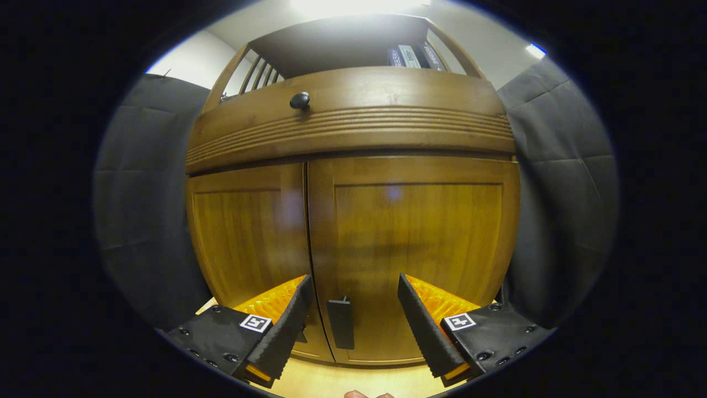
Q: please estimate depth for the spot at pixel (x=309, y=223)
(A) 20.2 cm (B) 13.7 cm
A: A
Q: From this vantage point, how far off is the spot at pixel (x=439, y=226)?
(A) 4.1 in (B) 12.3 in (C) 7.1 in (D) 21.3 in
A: C
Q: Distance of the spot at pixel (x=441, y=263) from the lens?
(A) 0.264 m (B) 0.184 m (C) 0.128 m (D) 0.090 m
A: B
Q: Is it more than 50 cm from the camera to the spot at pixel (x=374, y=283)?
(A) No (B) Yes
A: A
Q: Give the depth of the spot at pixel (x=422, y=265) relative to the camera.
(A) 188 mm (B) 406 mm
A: A
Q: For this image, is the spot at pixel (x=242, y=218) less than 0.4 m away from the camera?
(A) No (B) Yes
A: B
